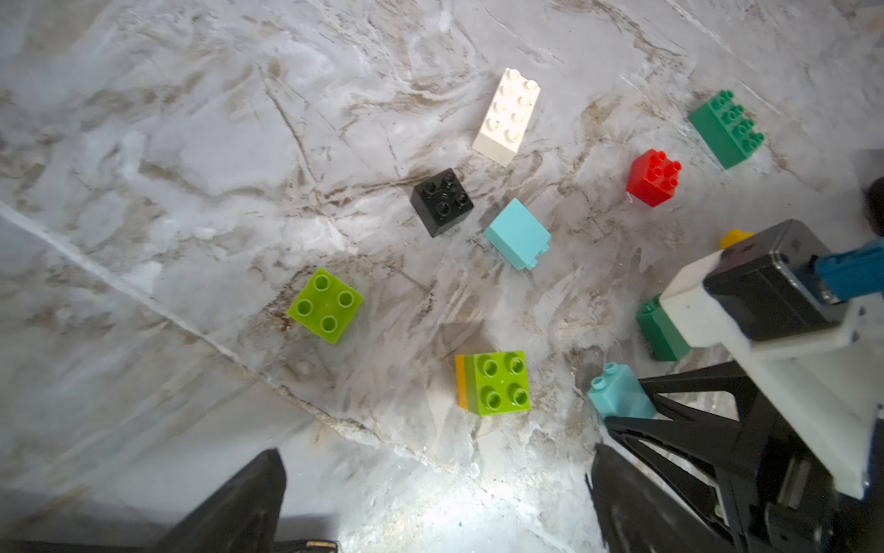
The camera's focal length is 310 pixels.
Input: If the arm adds an item to the left end of the row formed by the green brick at (327, 304) and the light blue brick at (517, 233), which one does it go next to, the green brick at (327, 304) or the light blue brick at (517, 233)?
Output: the green brick
Input: Explaining to a person looking back at the camera: is the green brick at (327, 304) on their left or right relative to the light blue brick at (517, 233)?
Output: right
